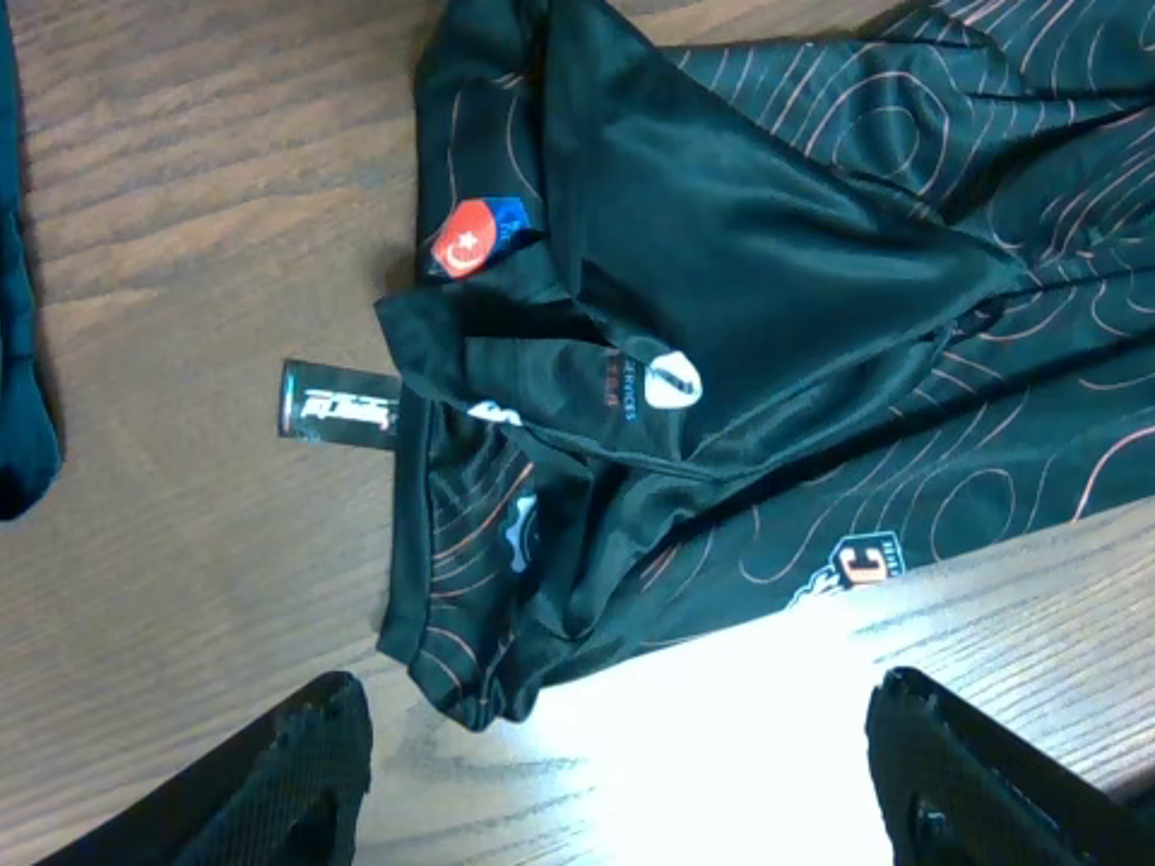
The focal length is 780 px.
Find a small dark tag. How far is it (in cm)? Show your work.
Location: (335, 400)
Opposite edges: (282, 398), (395, 411)
Size in the image = sqrt((395 - 282)^2 + (411 - 398)^2) = 114 px
Actual size: about 4.4 cm
Depth = focal length * actual size / size in the image = 780 * 4.4 / 114 = 30.1 cm
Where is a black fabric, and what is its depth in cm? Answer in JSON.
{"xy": [982, 229], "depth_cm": 31.6}
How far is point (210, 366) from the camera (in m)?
0.30
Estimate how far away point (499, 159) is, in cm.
28.4
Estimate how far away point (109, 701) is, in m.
0.32
